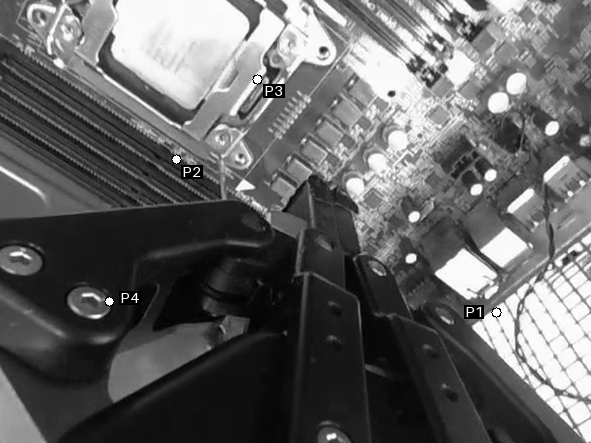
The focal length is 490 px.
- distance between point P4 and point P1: 173 mm
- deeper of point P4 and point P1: point P1
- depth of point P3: 190 mm
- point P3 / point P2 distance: 51 mm
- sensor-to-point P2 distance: 210 mm
